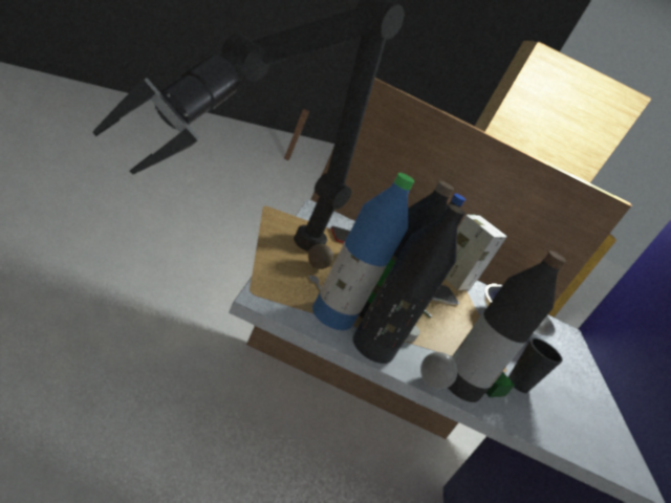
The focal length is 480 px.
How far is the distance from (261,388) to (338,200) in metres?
1.01

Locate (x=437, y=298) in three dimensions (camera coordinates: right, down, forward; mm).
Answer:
(250, 114, 1184)

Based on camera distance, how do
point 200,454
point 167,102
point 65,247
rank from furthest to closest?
point 65,247
point 200,454
point 167,102

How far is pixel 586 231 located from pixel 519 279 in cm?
87.4

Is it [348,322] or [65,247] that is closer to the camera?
[348,322]

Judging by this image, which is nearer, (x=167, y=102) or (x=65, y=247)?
(x=167, y=102)

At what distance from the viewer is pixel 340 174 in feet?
3.39

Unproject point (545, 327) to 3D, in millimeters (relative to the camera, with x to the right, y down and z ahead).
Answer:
(538, 194, 1240)

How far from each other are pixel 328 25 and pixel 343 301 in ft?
1.57

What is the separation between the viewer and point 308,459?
5.350 ft

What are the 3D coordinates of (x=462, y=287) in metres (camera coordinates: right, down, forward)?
(0.340, 0.096, 1.293)

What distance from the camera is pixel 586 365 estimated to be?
1.24m

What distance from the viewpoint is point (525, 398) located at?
0.99 m

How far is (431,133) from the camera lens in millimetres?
1497

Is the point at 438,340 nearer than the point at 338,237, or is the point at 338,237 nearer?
the point at 438,340

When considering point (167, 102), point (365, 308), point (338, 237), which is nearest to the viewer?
point (167, 102)

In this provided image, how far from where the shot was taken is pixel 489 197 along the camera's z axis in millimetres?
1548

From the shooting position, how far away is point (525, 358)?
98.3 centimetres

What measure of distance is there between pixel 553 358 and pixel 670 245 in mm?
493

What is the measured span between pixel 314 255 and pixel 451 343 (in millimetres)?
353

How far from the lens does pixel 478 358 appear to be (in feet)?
2.83

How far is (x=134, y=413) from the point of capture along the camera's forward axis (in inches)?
59.30

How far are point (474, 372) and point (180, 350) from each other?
1.25m
